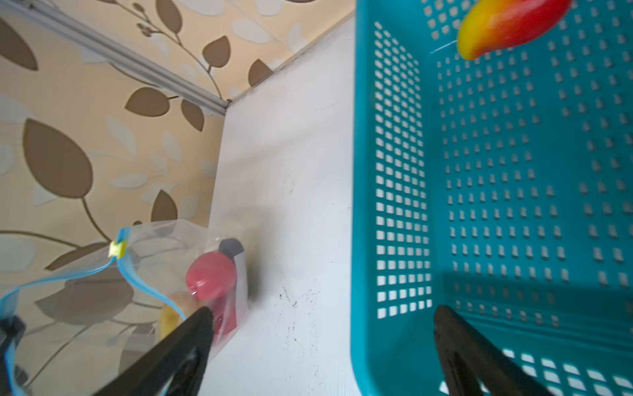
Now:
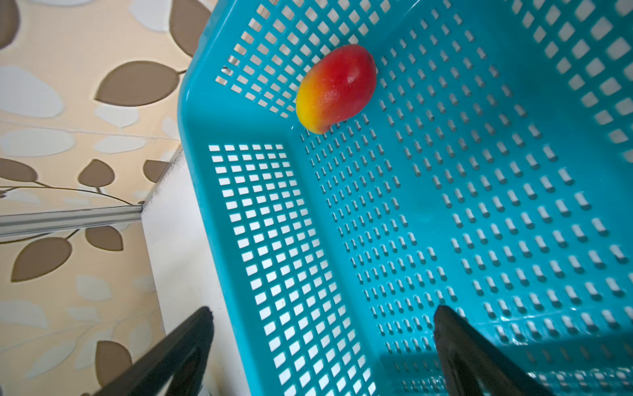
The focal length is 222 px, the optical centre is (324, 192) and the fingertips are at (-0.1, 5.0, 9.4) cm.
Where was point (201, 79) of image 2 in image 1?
out of view
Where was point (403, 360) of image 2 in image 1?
[467, 281]
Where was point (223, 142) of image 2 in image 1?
[385, 28]
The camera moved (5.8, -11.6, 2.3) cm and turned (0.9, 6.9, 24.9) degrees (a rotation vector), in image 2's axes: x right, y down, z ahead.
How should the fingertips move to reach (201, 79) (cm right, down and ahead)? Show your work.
In image 1: out of view, so can't triangulate
Estimated depth ≈ 18.3 cm
Right of the camera ≈ -10.2 cm
Down from the camera ≈ -8.8 cm
From the fingertips = (right, down, depth) − fingertips = (-10.2, -8.8, 18.3) − (-0.1, 5.0, 9.4) = (-10.1, -13.8, 8.9) cm
Between the fingers? no
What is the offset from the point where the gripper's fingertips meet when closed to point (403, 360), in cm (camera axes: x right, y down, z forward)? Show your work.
In image 1: (467, 281)
Lens distortion: small
Corrected for the turn = (467, 281) rotated by (-0.9, -6.9, -24.9) degrees = (455, 220)
Disparity in y = 220 − 360 = -140 px
Pixels from centre = 220 − 192 = 28 px
Depth = (focal length × move down − pixels from centre × move ahead) ÷ disparity = (222 × (-11.6) − 28 × 2.3) ÷ (-140) = (-2575.2 − 64.4) ÷ (-140) = -2639.6 ÷ (-140) = 18.9 cm
Right of the camera ≈ 6.6 cm
Down from the camera ≈ 13.4 cm
From the fingertips = (right, down, depth) − fingertips = (6.6, 13.4, 18.9) − (-0.1, 5.0, 9.4) = (6.7, 8.4, 9.5) cm
Between the fingers? no
